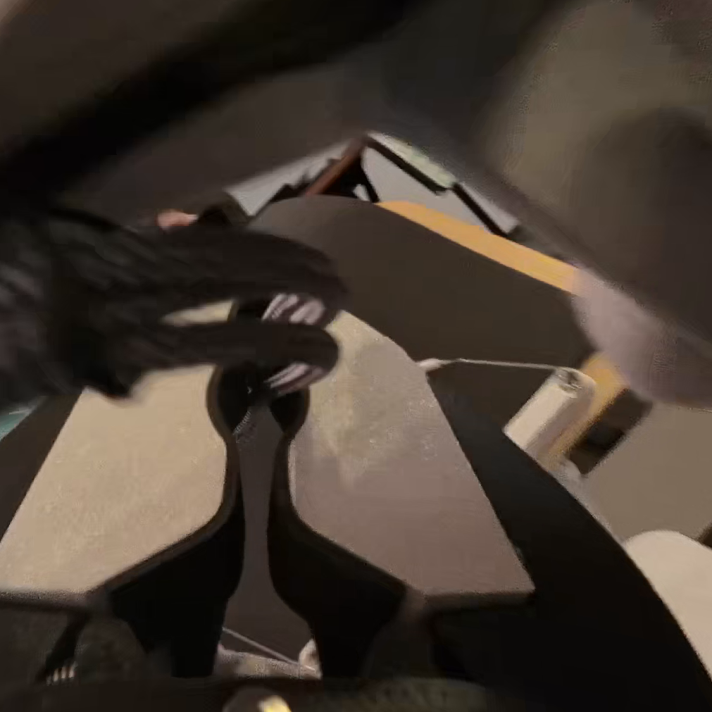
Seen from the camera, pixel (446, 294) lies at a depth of 39.2 cm.
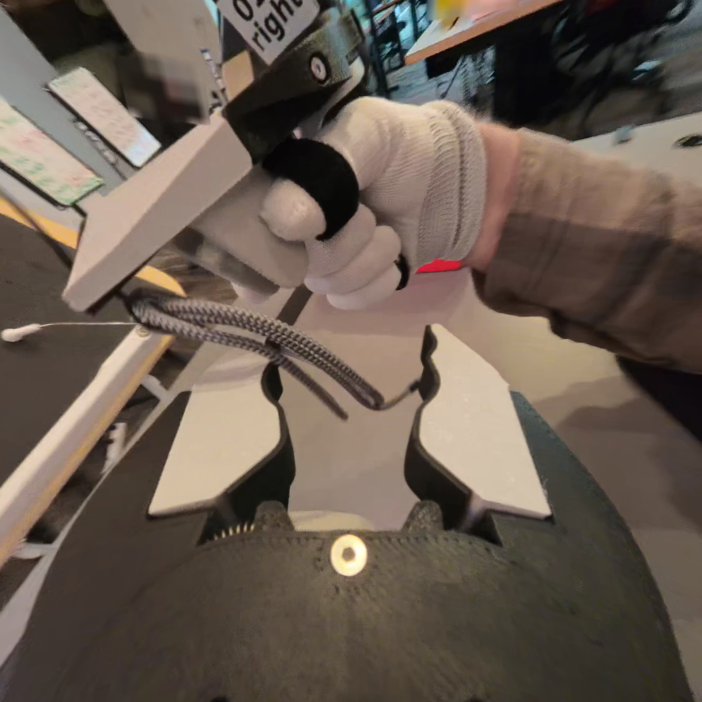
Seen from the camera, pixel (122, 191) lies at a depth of 8.0 cm.
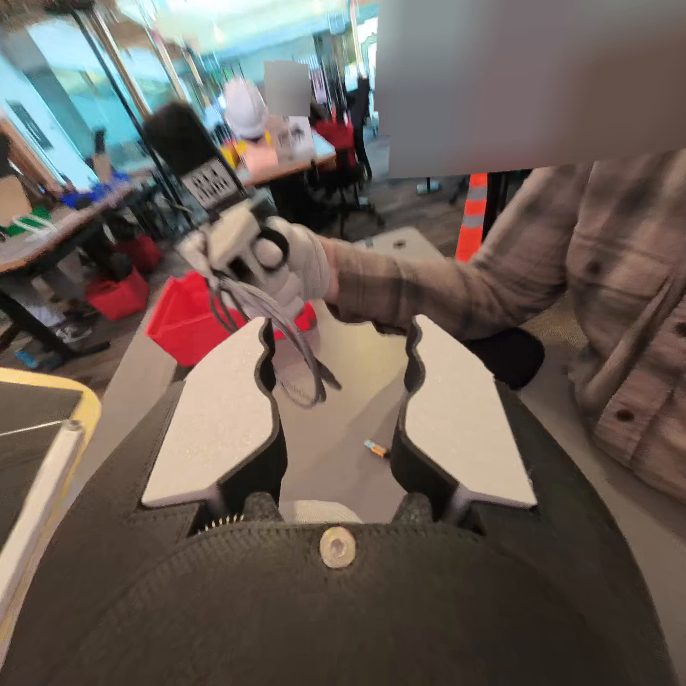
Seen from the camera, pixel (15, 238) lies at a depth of 207.1 cm.
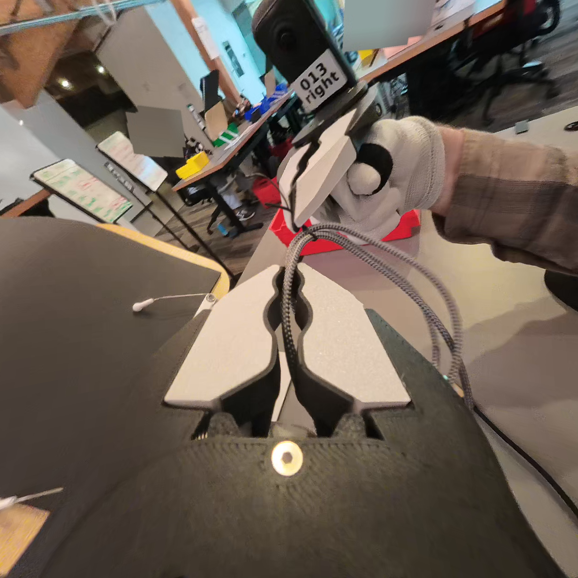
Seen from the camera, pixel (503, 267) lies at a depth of 34.9 cm.
